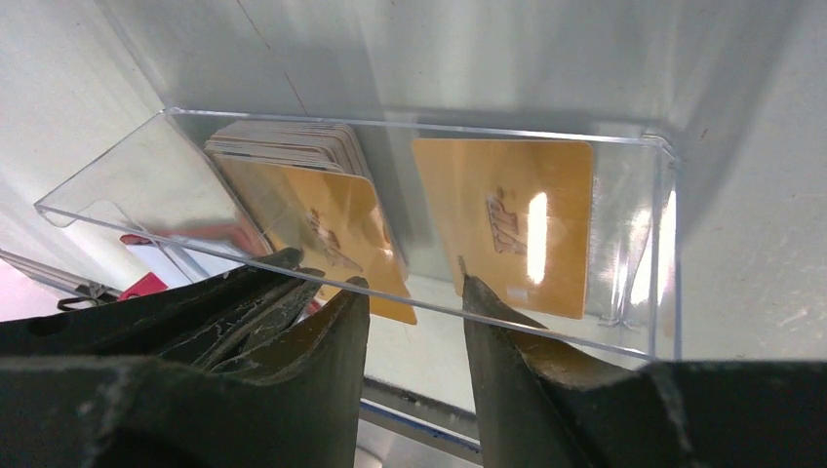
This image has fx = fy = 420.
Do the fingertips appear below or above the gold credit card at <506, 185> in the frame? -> below
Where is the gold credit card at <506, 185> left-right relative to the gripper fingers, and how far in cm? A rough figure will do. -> right by 3 cm
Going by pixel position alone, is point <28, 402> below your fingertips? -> yes
